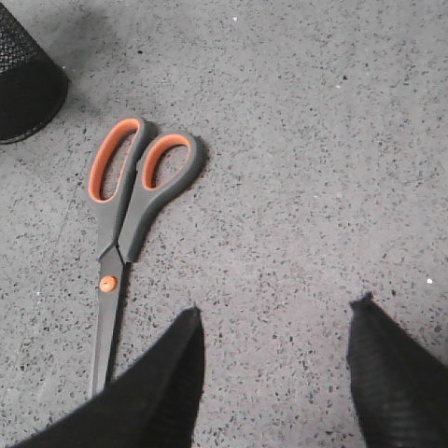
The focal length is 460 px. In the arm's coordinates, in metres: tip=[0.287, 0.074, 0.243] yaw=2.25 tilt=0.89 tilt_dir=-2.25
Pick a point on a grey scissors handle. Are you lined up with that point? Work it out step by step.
Grey scissors handle: at (149, 198)
Going straight down, the gripper lands at: (346, 399)
Offset right in the image ≈ -0.110 m
Offset up in the image ≈ 0.123 m
Image right, in the arm's axes = (cos(yaw), sin(yaw)) = (cos(2.25), sin(2.25)) = (-0.628, 0.778)
Image up, in the arm's axes = (-sin(yaw), cos(yaw)) = (-0.778, -0.628)
Move = offset right × image right + offset up × image up = -0.110 × (-0.628, 0.778) + 0.123 × (-0.778, -0.628) = (-0.027, -0.163) m
Goal = tip + move = (0.287, 0.074) + (-0.027, -0.163) = (0.260, -0.089) m
Length of the move = √((-0.027)² + (-0.163)²) = 0.165 m
Lined up (within 0.02 m)? 0.165 ≥ 0.02, so no
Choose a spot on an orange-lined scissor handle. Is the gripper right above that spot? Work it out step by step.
Orange-lined scissor handle: at (127, 126)
Going straight down, the gripper lands at: (346, 399)
Offset right in the image ≈ -0.133 m
Offset up in the image ≈ 0.185 m
Image right, in the arm's axes = (cos(yaw), sin(yaw)) = (cos(2.25), sin(2.25)) = (-0.628, 0.778)
Image up, in the arm's axes = (-sin(yaw), cos(yaw)) = (-0.778, -0.628)
Move = offset right × image right + offset up × image up = -0.133 × (-0.628, 0.778) + 0.185 × (-0.778, -0.628) = (-0.060, -0.220) m
Goal = tip + move = (0.287, 0.074) + (-0.060, -0.220) = (0.227, -0.146) m
Length of the move = √((-0.060)² + (-0.220)²) = 0.228 m
Lined up (within 0.02 m)? 0.228 ≥ 0.02, so no
